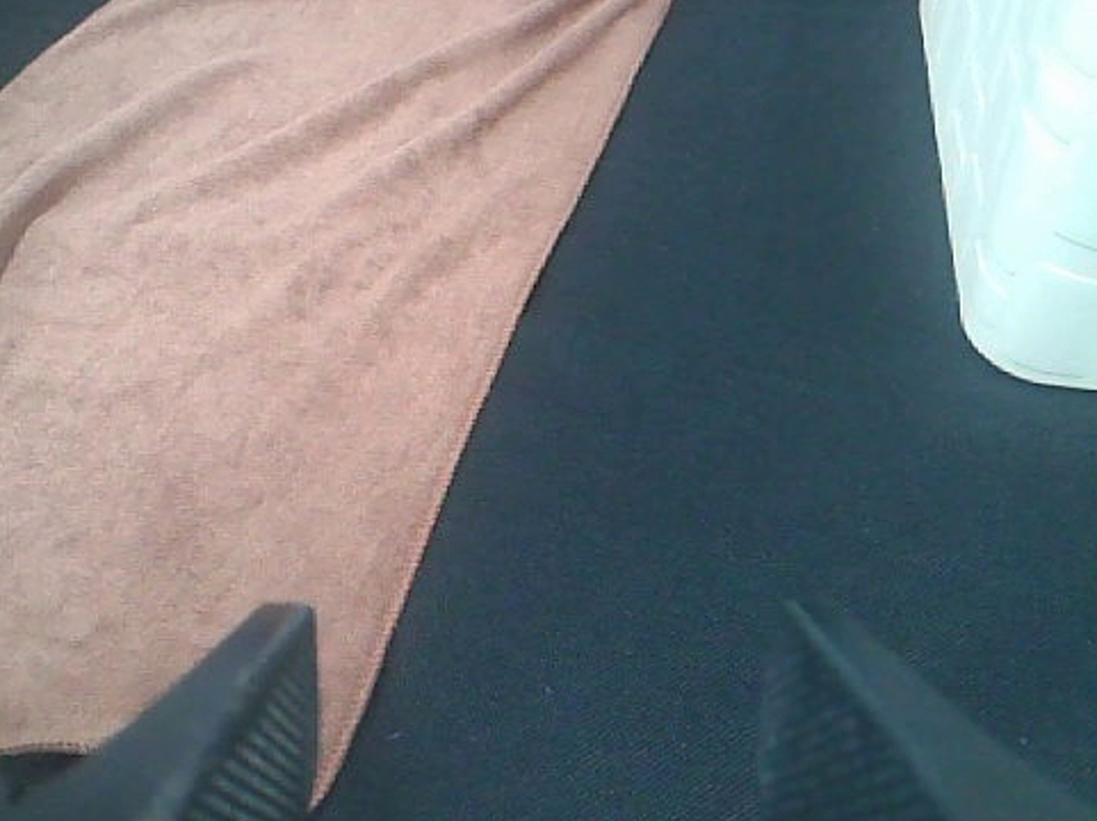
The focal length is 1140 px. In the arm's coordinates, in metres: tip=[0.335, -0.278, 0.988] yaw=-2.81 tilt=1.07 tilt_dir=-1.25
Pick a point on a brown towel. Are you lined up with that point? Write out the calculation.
Brown towel: at (158, 350)
Where the gripper would land if lowered vertically: below the picture
Gap right in the picture ≈ -0.150 m
Gap up in the picture ≈ 0.276 m
Picture right, in the arm's axes = (cos(yaw), sin(yaw)) = (cos(-2.81), sin(-2.81)) = (-0.946, -0.326)
Picture up, in the arm's axes = (-sin(yaw), cos(yaw)) = (0.326, -0.946)
Move = gap right × picture right + gap up × picture up = -0.150 × (-0.946, -0.326) + 0.276 × (0.326, -0.946) = (0.232, -0.212) m
Target = tip + move = (0.335, -0.278) + (0.232, -0.212) = (0.567, -0.490) m
Distance to move = √(0.232² + (-0.212)²) = 0.314 m
Lined up (within 0.02 m)? 0.314 ≥ 0.02, so no
